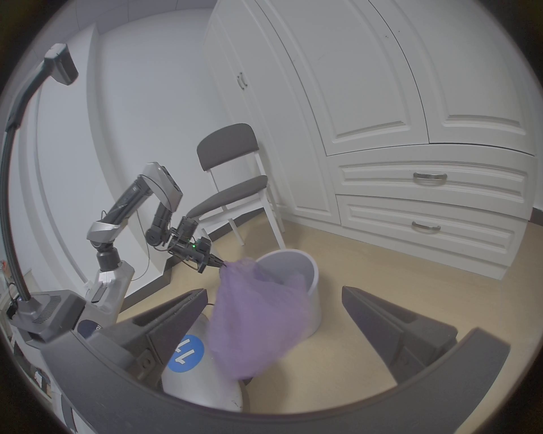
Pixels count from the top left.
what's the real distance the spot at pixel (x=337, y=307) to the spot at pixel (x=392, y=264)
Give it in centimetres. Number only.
29.5
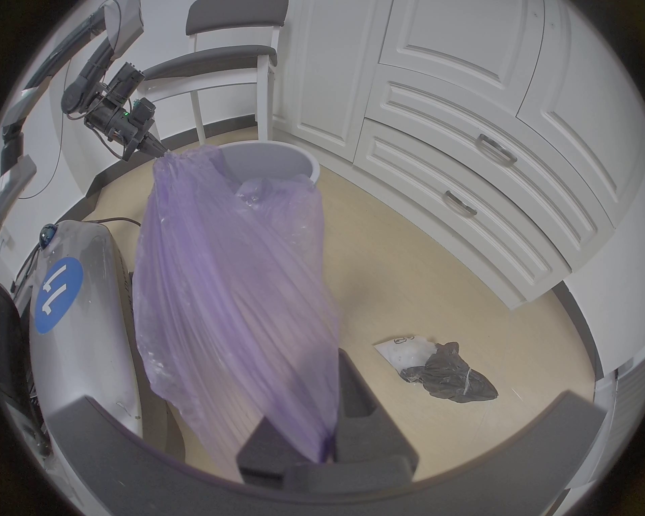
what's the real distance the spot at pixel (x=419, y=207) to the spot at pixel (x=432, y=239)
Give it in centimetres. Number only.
12.1
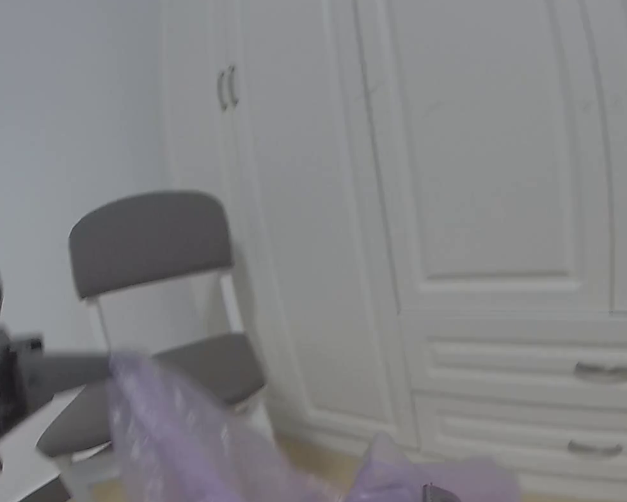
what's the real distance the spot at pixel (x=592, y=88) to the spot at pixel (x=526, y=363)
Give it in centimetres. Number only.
47.7
